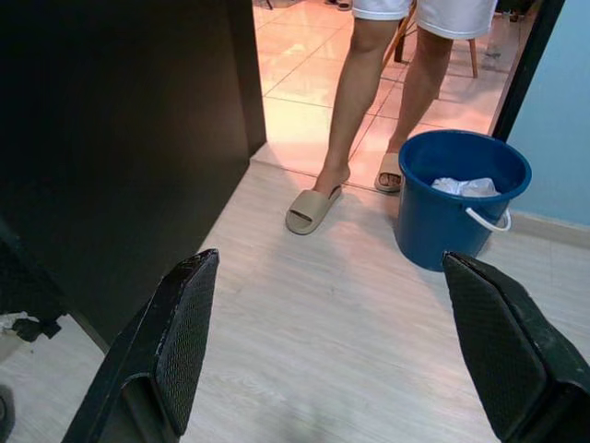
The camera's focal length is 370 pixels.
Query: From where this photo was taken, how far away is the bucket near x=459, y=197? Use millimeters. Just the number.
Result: 749
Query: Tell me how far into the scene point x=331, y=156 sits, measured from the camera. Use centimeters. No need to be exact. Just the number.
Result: 107
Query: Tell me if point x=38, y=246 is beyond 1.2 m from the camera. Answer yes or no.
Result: no
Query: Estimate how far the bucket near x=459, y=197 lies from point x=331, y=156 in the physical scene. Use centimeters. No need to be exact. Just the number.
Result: 42
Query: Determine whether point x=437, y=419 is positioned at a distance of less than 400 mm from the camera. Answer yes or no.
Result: no
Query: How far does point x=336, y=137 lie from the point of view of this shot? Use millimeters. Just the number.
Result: 1039
